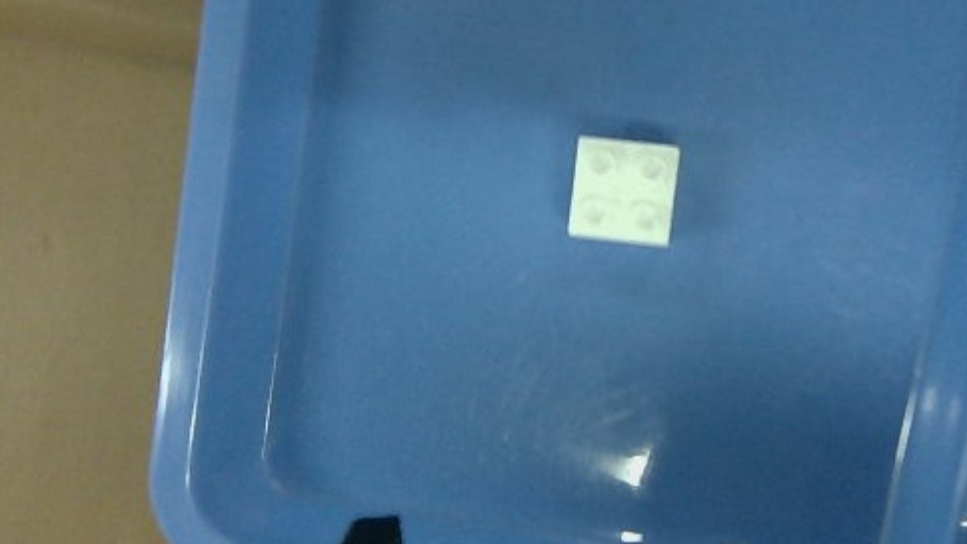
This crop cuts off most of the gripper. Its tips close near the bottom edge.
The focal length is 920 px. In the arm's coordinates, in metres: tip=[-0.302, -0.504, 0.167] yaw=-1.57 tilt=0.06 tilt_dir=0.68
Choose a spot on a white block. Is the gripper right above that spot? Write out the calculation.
White block: pixel (624, 179)
Where the gripper would land: (672, 325)
Gap right in the picture ≈ -0.017 m
Gap up in the picture ≈ 0.053 m
Picture right, in the arm's axes = (cos(yaw), sin(yaw)) = (cos(-1.57), sin(-1.57)) = (0.001, -1.000)
Picture up, in the arm's axes = (-sin(yaw), cos(yaw)) = (1.000, 0.001)
Move = gap right * picture right + gap up * picture up = -0.017 * (0.001, -1.000) + 0.053 * (1.000, 0.001) = (0.053, 0.017) m
Goal = tip + move = (-0.302, -0.504) + (0.053, 0.017) = (-0.249, -0.487) m
Distance to move = sqrt(0.053^2 + 0.017^2) = 0.056 m
Lined up (within 0.02 m)? 0.056 >= 0.02, so no
